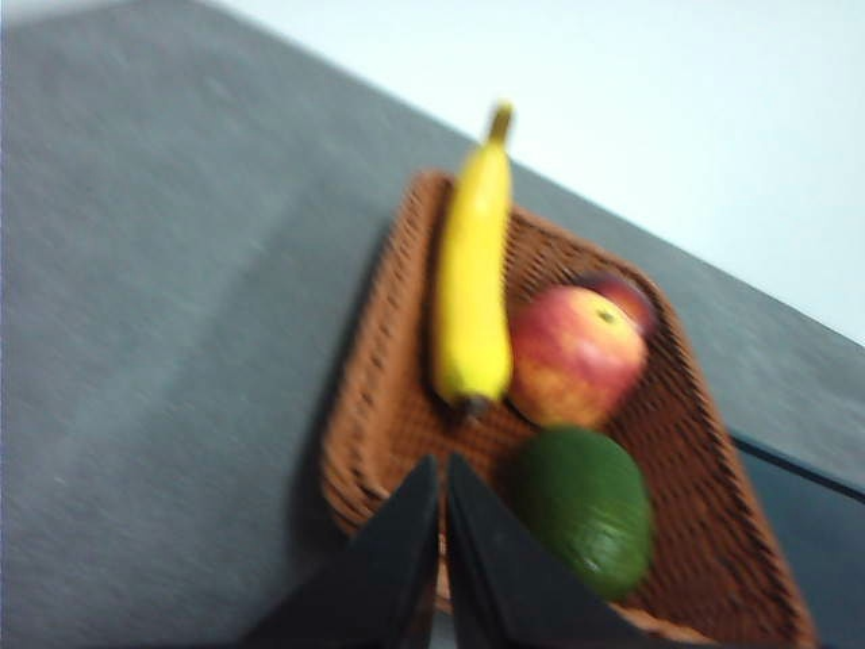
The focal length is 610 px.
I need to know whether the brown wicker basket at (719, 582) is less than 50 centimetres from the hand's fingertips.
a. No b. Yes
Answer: b
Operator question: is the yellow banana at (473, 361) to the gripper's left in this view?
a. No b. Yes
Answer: a
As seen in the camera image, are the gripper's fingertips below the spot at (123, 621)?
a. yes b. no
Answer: b
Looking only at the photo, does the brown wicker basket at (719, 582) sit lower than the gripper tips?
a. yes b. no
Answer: a
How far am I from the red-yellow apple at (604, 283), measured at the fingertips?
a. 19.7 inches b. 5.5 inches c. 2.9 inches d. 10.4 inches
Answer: d
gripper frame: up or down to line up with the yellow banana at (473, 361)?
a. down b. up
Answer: a
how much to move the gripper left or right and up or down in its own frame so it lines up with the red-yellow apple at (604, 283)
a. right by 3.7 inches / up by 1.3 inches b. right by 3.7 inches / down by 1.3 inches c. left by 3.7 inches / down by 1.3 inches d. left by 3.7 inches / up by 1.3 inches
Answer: b
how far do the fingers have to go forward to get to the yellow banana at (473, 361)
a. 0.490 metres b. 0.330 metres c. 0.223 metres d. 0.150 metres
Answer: d
